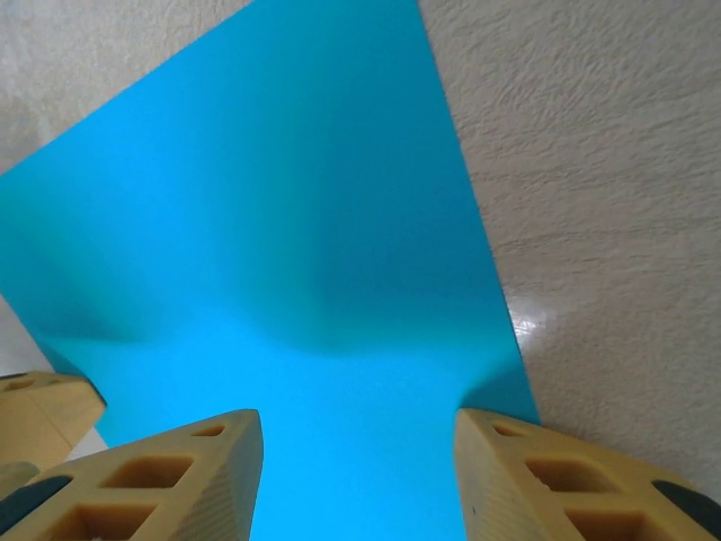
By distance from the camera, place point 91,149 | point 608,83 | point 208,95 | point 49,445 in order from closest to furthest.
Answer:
1. point 608,83
2. point 208,95
3. point 91,149
4. point 49,445

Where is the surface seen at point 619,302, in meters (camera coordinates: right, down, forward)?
(0.039, 0.005, 0.066)

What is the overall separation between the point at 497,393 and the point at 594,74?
0.056 m

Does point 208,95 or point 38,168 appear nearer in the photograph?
point 208,95

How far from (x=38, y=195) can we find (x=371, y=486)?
0.127 metres

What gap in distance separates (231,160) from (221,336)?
51mm

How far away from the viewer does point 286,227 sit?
0.090 meters

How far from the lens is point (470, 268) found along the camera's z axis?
0.074 metres

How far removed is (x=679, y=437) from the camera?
0.071 m

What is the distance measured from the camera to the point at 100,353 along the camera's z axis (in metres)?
0.160

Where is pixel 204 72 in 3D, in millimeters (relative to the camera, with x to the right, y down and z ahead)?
(-28, -36, 82)

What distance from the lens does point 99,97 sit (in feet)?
0.323

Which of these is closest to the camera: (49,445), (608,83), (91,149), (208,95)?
(608,83)

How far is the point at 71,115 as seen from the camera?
106 mm

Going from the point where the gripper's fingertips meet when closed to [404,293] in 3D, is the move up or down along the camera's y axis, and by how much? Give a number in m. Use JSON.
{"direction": "up", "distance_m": 0.029}

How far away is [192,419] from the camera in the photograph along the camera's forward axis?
5.89 inches

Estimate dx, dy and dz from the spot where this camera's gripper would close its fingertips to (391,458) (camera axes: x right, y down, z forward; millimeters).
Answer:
(8, 13, 14)

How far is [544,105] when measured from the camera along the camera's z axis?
0.192ft

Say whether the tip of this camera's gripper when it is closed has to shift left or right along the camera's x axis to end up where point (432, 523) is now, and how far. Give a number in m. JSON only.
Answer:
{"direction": "right", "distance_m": 0.018}

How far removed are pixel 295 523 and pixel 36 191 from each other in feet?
0.433

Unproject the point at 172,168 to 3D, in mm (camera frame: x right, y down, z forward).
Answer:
(-41, -22, 98)

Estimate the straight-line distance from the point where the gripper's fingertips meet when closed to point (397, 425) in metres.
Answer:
0.011

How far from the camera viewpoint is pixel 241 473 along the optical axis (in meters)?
0.079

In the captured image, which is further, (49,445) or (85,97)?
(49,445)

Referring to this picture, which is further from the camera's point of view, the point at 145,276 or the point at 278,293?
the point at 145,276

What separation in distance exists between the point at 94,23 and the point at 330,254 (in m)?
0.067
